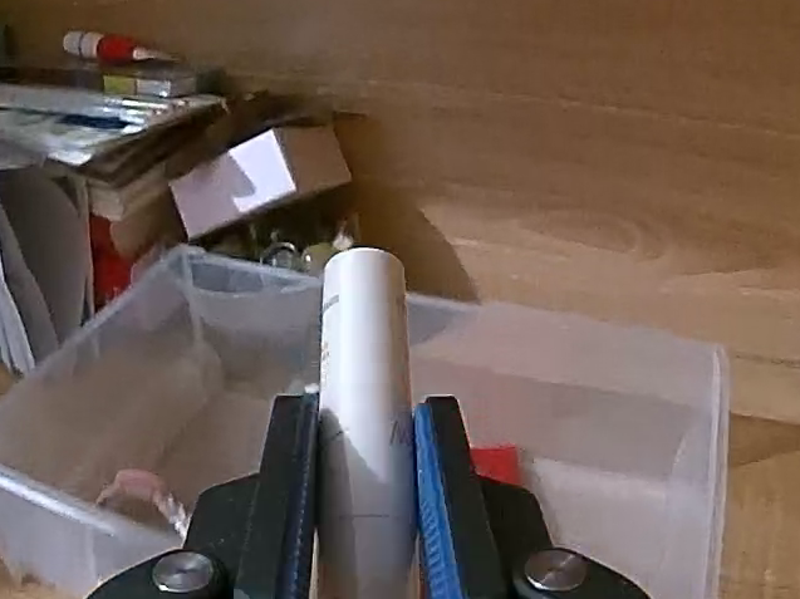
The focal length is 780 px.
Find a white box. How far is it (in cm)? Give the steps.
Position in the image: (295, 161)
Edge pixels: (176, 205), (338, 145)
Size in the image = sqrt((338 - 176)^2 + (205 - 145)^2) = 173 px
True size ≈ 9.4 cm
Distance from the camera = focal length * true size / size in the image = 780 * 9.4 / 173 = 42.4 cm
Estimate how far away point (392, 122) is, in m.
0.43
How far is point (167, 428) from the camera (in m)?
0.36
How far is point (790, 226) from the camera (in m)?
0.35
